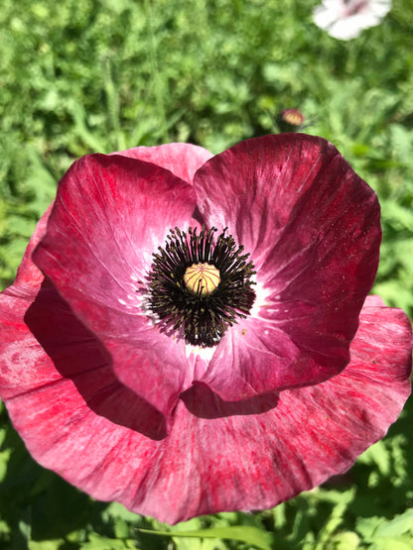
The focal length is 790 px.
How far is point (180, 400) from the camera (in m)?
0.135
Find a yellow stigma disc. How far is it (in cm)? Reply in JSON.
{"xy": [202, 278], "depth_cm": 15.3}
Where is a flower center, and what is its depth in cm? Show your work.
Position in the image: (201, 284)
Opposite edges: (196, 228), (202, 346)
Apparent size = sqrt((202 - 196)^2 + (346 - 228)^2) = 118 px
Actual size: about 2.3 cm
Depth = focal length * actual size / apparent size = 790 * 2.3 / 118 = 15.4 cm
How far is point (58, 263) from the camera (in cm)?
12.8
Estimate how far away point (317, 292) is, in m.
0.144
